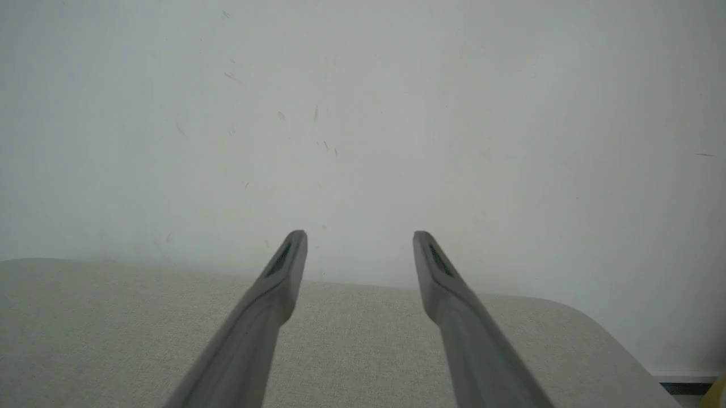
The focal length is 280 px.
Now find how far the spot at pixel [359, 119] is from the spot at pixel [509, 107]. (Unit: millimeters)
252 millimetres
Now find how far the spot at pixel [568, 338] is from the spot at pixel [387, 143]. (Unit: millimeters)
394 millimetres
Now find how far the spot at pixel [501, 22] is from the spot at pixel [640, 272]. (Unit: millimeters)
539 millimetres
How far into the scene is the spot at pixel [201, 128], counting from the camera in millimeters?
519 millimetres
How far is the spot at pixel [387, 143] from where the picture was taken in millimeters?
501 millimetres
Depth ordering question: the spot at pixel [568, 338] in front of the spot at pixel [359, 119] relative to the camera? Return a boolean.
true
